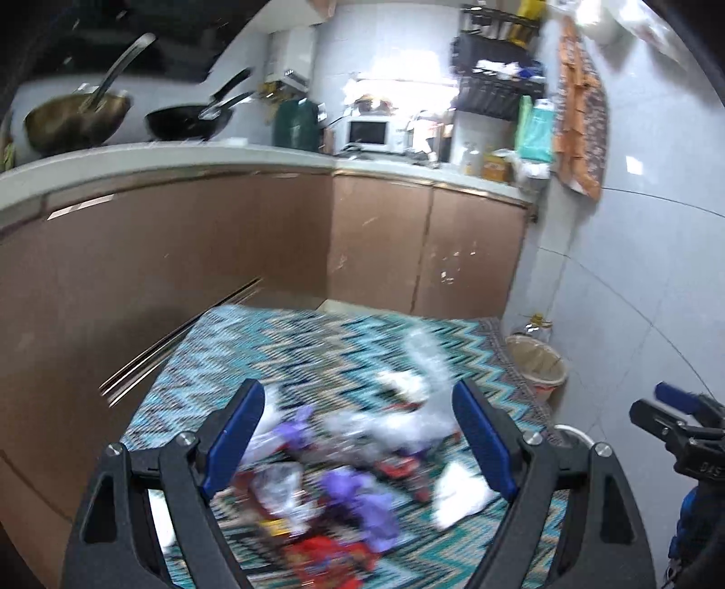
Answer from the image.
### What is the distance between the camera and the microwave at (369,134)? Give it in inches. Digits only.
59.7

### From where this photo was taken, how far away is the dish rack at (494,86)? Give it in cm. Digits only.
85.9

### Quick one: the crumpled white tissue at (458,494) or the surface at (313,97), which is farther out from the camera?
surface at (313,97)

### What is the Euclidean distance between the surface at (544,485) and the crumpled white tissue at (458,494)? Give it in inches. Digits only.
9.0

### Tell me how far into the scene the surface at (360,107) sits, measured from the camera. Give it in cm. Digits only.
150.8

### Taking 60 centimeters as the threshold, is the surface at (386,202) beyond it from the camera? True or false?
true

